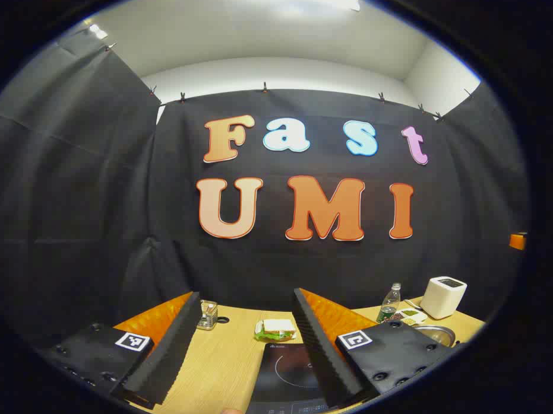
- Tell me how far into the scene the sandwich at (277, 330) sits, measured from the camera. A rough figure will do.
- 49 centimetres
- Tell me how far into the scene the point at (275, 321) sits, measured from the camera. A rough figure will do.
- 56 centimetres
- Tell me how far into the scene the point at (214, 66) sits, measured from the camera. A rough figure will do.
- 127 centimetres
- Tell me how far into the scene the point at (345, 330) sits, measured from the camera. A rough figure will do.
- 8 centimetres
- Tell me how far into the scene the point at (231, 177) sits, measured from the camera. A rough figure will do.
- 84 centimetres
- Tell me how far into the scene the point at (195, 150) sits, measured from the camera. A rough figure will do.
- 86 centimetres
